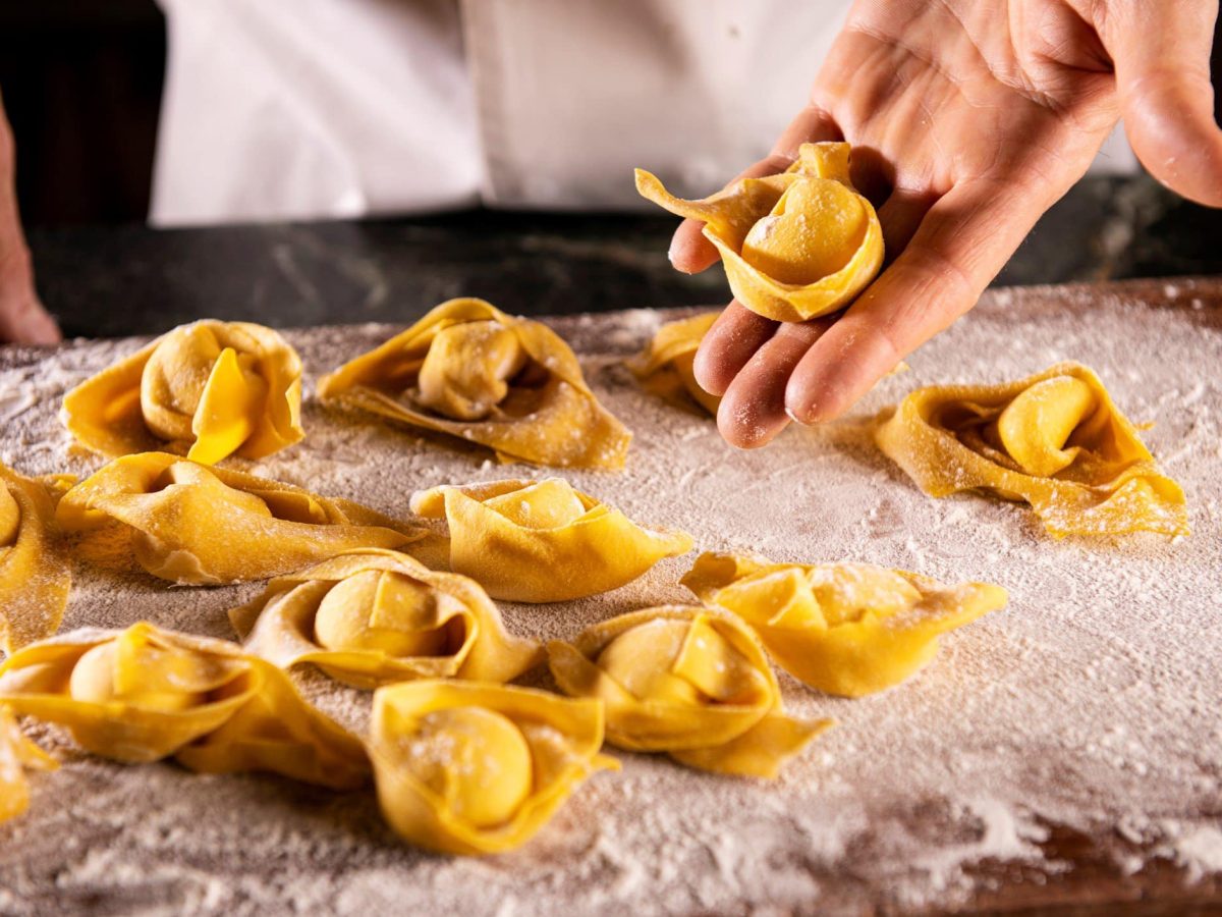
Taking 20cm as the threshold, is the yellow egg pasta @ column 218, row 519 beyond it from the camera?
Yes
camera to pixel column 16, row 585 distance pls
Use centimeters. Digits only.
37.7
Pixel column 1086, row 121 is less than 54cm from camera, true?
Yes
